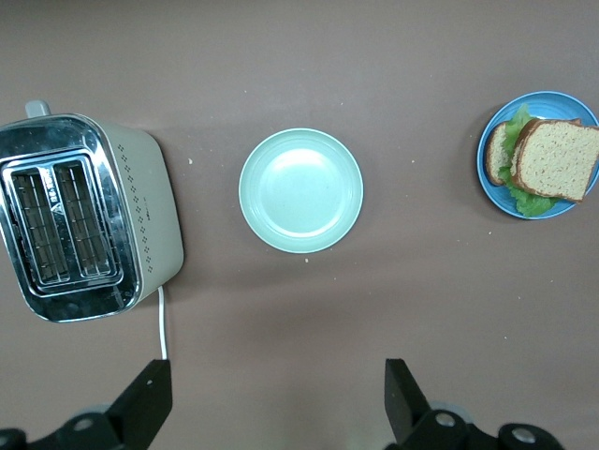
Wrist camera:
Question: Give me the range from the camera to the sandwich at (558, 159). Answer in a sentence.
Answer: Along the camera's viewing axis, the sandwich at (558, 159) is 0.529 meters out.

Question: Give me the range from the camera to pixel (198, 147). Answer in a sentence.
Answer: Along the camera's viewing axis, pixel (198, 147) is 0.596 meters out.

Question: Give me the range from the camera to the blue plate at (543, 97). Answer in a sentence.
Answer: Along the camera's viewing axis, the blue plate at (543, 97) is 0.566 meters out.

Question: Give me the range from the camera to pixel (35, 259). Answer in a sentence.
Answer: Along the camera's viewing axis, pixel (35, 259) is 0.435 meters out.

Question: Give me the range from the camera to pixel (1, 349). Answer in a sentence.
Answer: Along the camera's viewing axis, pixel (1, 349) is 0.654 meters out.

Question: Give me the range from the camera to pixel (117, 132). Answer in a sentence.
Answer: Along the camera's viewing axis, pixel (117, 132) is 0.461 meters out.

